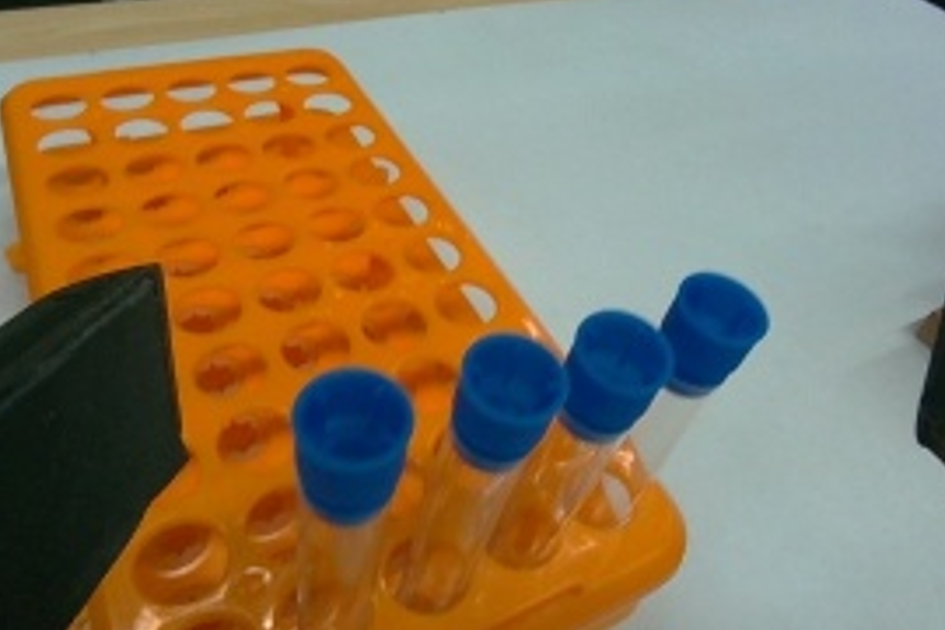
The width across the blue cap at column 355, row 414 works out to 0.5 inches.
Depth comparison of the blue cap at column 355, row 414 and the orange rack: the farther is the orange rack.
Along the camera's viewing axis, the test tube at column 516, row 383 is 4.6 inches out.
